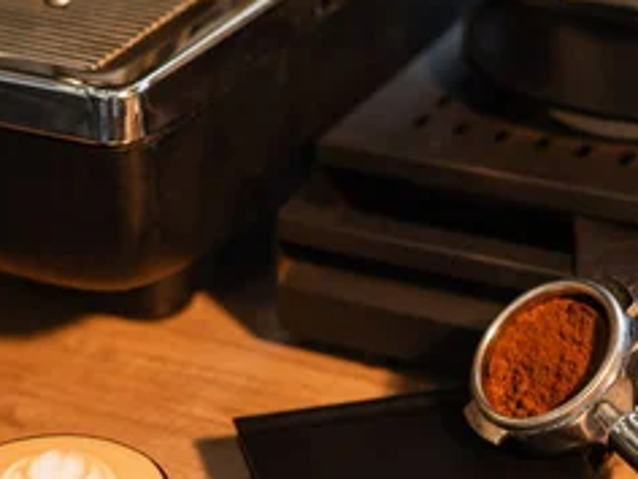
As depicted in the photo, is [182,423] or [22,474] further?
[182,423]

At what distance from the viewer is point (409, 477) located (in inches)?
31.2

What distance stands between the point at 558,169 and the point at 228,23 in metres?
0.16

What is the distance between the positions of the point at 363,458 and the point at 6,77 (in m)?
0.22

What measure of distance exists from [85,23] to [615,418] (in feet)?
0.93

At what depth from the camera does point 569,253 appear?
2.84 ft

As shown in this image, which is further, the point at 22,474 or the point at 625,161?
the point at 625,161

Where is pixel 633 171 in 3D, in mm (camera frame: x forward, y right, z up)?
(869, 137, 29)

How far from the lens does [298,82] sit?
0.93m

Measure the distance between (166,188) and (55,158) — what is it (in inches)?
2.0

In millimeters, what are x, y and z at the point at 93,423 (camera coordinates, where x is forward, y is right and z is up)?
(866, -100, -82)

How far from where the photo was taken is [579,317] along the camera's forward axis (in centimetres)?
80

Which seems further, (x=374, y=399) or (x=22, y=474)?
(x=374, y=399)

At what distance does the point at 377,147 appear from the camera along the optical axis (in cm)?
89

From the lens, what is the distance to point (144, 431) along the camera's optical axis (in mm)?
859

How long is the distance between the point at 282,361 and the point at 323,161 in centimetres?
10

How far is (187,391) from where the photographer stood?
35.0 inches

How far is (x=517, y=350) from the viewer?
2.67 feet

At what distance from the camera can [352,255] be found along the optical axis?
90 cm

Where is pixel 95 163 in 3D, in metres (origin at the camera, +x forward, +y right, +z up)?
(0.81, -0.09, 0.03)

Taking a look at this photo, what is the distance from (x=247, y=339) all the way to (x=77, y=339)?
82 millimetres
